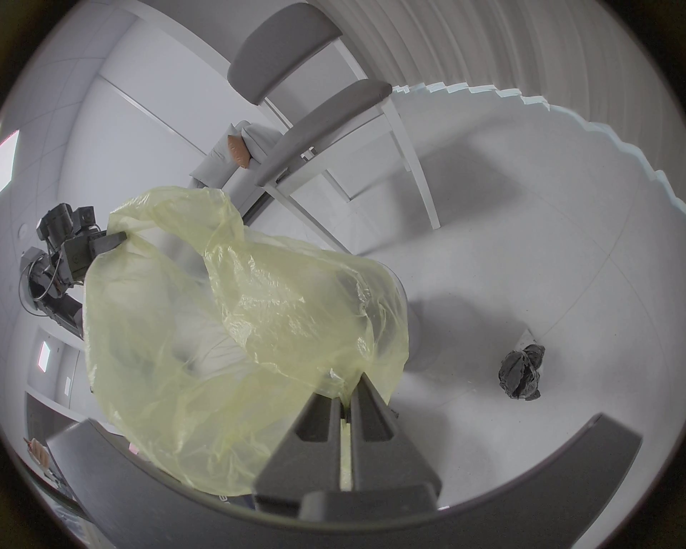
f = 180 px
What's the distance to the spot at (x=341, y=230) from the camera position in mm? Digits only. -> 834
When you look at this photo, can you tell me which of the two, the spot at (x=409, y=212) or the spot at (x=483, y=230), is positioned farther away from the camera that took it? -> spot at (x=409, y=212)
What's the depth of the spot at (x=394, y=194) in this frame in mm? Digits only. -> 735
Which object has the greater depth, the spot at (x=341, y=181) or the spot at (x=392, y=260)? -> spot at (x=341, y=181)
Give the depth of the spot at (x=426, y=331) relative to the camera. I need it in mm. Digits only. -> 452
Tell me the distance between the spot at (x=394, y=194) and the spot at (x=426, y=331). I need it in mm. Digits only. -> 566
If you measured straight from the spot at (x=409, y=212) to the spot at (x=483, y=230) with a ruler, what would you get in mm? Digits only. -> 269
